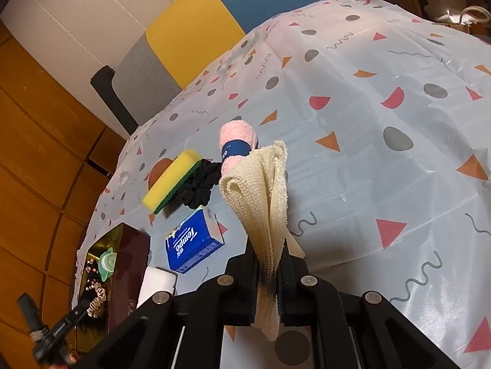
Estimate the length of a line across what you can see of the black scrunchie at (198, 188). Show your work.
Actual span ~ 6.7 cm
Edge pixels: (188, 206), (210, 161)
Span in the image = sqrt((210 - 188)**2 + (206 - 161)**2) = 50 px
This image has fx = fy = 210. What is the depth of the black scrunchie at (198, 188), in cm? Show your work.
Depth = focal length * actual span / span in the image = 210 * 6.7 / 50 = 28.1 cm
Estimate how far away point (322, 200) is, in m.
0.19
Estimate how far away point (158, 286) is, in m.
0.21
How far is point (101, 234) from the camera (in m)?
0.47
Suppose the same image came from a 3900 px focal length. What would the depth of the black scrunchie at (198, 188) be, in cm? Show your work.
Depth = focal length * actual span / span in the image = 3900 * 6.7 / 50 = 522.6 cm
